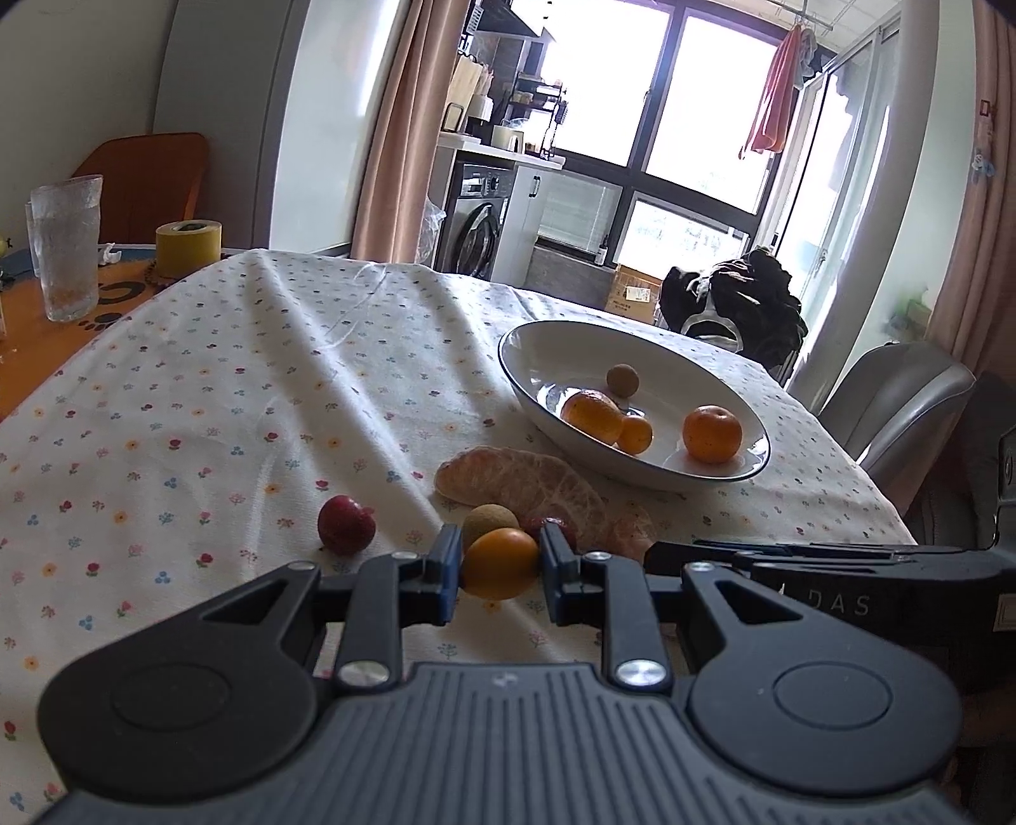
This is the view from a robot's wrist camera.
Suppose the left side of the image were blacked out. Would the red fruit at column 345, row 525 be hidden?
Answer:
Yes
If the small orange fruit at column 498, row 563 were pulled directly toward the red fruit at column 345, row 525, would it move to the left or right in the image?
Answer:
Left
